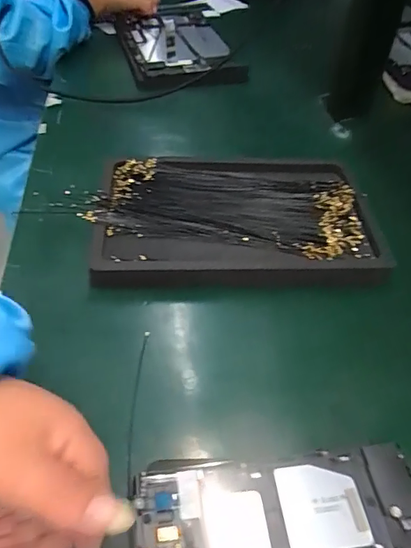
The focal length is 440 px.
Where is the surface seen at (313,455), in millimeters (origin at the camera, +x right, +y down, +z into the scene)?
(60, 101, 245)

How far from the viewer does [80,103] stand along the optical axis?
21.17 inches

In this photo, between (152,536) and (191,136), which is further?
(191,136)

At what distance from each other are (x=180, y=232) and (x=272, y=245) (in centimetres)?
8.0

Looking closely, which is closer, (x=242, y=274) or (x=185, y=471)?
(x=185, y=471)

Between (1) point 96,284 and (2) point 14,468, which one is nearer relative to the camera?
(2) point 14,468

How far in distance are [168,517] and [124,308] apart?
0.16 meters

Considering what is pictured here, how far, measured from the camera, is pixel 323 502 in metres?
0.23

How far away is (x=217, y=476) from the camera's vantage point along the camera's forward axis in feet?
0.78

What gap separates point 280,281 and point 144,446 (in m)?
0.17

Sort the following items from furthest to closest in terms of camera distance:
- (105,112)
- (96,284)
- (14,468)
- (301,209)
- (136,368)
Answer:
1. (105,112)
2. (301,209)
3. (96,284)
4. (136,368)
5. (14,468)

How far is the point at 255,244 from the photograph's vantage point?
376 mm

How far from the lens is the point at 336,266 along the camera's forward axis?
1.161 ft

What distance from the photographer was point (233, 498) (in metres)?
0.23

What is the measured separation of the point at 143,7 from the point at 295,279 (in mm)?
574

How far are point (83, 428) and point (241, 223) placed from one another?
235 millimetres

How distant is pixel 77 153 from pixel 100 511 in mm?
387

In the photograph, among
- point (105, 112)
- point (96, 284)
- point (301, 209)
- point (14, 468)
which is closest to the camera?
point (14, 468)

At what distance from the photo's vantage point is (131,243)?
1.213ft

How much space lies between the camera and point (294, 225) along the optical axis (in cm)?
39.0

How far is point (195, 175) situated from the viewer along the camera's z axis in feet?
1.41

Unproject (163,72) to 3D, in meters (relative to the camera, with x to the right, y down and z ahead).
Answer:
(-0.058, -0.275, 0.594)

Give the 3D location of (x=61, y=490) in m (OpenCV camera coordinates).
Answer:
(-0.060, 0.091, 0.185)
